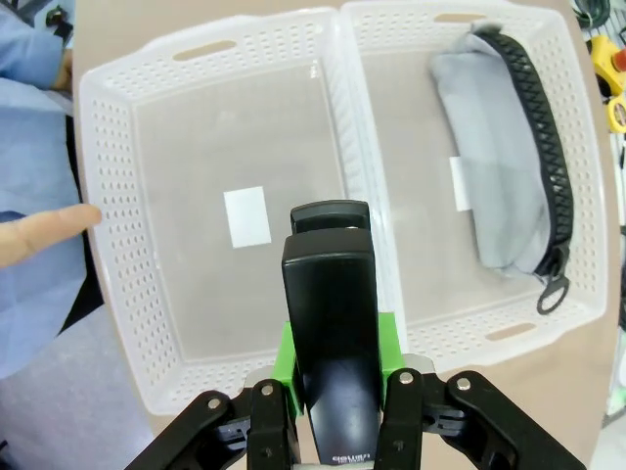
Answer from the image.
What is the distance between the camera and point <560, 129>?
It's roughly 27.4 cm from the lens.

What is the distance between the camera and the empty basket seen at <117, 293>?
It's roughly 24.7 cm from the lens.

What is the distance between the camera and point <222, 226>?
It's roughly 31.2 cm from the lens.

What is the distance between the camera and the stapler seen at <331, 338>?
It's roughly 10.7 cm from the lens.

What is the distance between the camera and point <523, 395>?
It's roughly 34.1 cm from the lens.

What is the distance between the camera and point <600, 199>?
It's roughly 24.2 cm from the lens.

